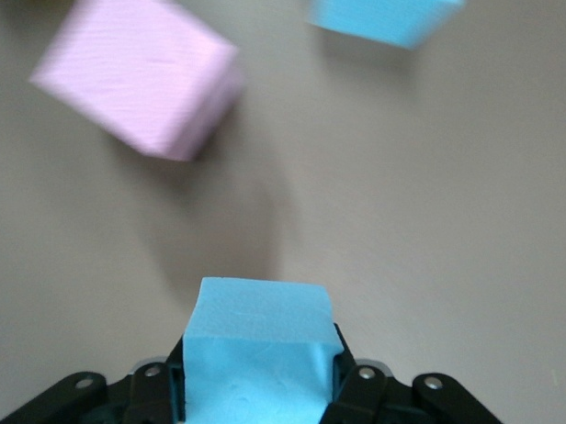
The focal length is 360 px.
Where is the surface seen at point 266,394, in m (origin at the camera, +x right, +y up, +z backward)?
(-0.006, -0.067, -0.130)

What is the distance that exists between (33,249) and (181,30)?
0.547 feet

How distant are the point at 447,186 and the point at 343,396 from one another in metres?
0.18

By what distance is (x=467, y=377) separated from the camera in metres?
0.25

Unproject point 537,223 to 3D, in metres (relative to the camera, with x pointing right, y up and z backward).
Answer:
(0.174, -0.008, -0.239)

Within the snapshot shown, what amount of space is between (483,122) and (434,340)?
15.1cm

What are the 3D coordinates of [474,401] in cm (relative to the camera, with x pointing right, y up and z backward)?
(5.4, -5.4, -9.8)

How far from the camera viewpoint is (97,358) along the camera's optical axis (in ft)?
0.77

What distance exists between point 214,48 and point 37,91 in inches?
5.10

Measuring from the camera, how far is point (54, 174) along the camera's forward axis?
221 millimetres

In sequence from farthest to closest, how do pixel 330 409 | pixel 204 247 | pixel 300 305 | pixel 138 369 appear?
1. pixel 204 247
2. pixel 300 305
3. pixel 138 369
4. pixel 330 409

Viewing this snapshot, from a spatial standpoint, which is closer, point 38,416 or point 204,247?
point 38,416

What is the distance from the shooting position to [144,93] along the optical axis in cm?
16.1

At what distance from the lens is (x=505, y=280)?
242 millimetres

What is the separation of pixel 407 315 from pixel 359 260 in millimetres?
52

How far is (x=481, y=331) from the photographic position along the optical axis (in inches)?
9.63

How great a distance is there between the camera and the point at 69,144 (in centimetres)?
22.0

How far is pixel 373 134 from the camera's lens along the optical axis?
22.8 cm

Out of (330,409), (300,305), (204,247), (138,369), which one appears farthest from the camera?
(204,247)

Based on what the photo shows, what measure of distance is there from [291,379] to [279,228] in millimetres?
114

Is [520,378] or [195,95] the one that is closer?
[195,95]

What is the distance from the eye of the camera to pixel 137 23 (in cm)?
15.8

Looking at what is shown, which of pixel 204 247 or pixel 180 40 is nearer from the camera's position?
pixel 180 40
